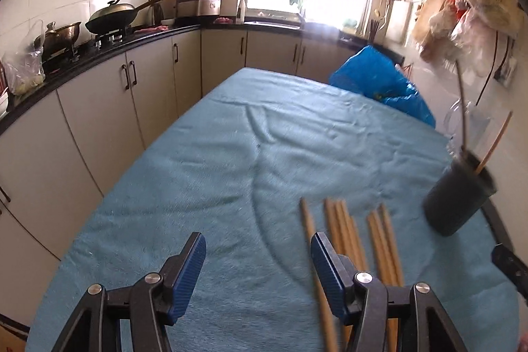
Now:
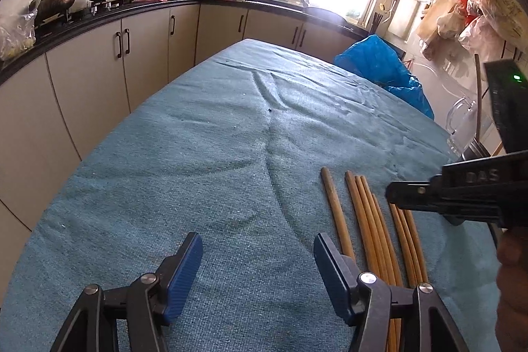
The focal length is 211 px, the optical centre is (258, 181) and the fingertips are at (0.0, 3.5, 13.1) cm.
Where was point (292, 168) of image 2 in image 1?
[274, 199]
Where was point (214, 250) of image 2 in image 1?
[206, 269]
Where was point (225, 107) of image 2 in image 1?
[218, 147]
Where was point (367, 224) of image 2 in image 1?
[342, 246]
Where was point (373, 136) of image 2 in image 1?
[359, 157]
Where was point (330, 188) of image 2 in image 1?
[307, 215]
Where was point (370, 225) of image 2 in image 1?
[345, 246]
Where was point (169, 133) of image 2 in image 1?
[171, 176]
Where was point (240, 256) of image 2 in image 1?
[225, 275]
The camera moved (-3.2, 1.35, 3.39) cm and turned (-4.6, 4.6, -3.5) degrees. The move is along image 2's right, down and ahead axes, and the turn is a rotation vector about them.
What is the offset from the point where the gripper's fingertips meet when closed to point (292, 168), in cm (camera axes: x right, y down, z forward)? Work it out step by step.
Match in image 1: (274, 199)
Lens distortion: small
With the camera's turn undone = (274, 199) rotated by (4.6, -4.6, 3.5) degrees = (256, 182)
Shift in x = 256 - 292 = -36 px
Pixels from centre = 256 - 258 = -2 px
Depth = (focal length * move right - pixels from centre * move ahead) / shift = (211 * (-3.2) - (-2) * 3.39) / (-36) = (-675.2 - (-6.78)) / (-36) = -668.42 / (-36) = 18.6 cm
Right of the camera = (x - centre x) * depth / focal length = (292 - 258) * 18.6 / 211 = 3.0 cm
Down from the camera = (y - centre y) * depth / focal length = (168 - 181) * 18.6 / 211 = -1.1 cm
From the fingertips = (right, down, depth) - fingertips = (3.0, -1.1, 18.6) - (0.0, 3.5, 13.1) = (3.0, -4.6, 5.5) cm
Between the fingers? no
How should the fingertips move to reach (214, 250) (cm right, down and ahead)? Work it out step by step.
Match in image 1: (206, 269)
Lens distortion: too large to triangulate
Depth ~ 12.3 cm
Right of the camera ~ -2.7 cm
Down from the camera ~ 4.2 cm
From the fingertips = (right, down, depth) - fingertips = (-2.7, 4.2, 12.3) - (0.0, 3.5, 13.1) = (-2.7, 0.7, -0.8) cm
Between the fingers? maybe
